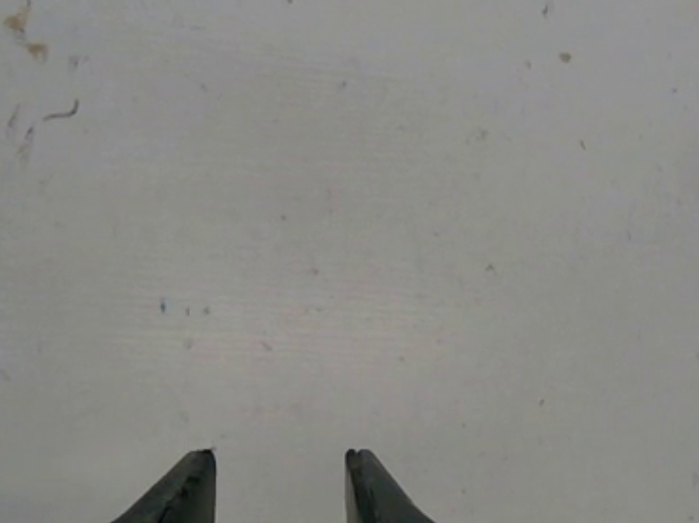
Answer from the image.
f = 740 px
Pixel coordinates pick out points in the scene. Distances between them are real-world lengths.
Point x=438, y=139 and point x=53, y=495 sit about 237 millimetres from each other.
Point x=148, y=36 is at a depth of 330 millimetres.
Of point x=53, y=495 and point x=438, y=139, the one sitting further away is point x=438, y=139.
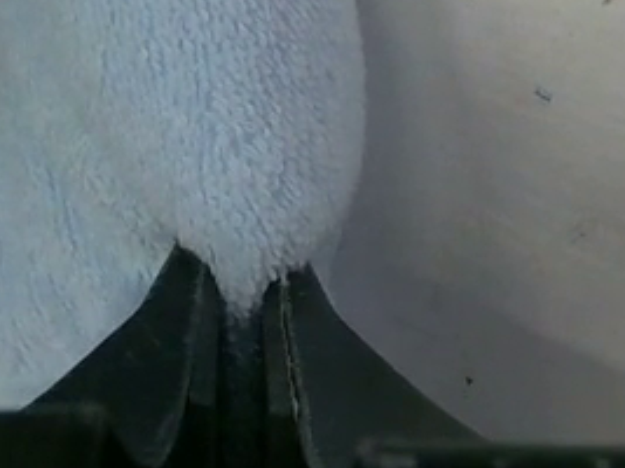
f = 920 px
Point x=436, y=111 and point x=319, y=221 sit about 33 millimetres from each other.
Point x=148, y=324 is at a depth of 104 millimetres.
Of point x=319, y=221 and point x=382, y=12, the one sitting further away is point x=382, y=12.
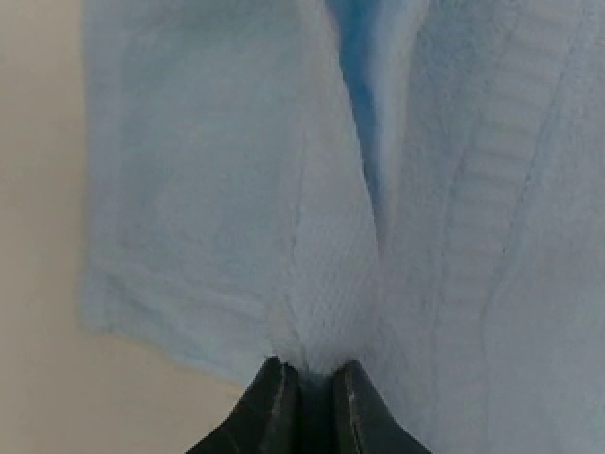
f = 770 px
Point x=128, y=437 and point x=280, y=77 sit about 181 millimetres from each other.
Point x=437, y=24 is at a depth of 252 millimetres.
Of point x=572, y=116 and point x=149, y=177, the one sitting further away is point x=149, y=177.
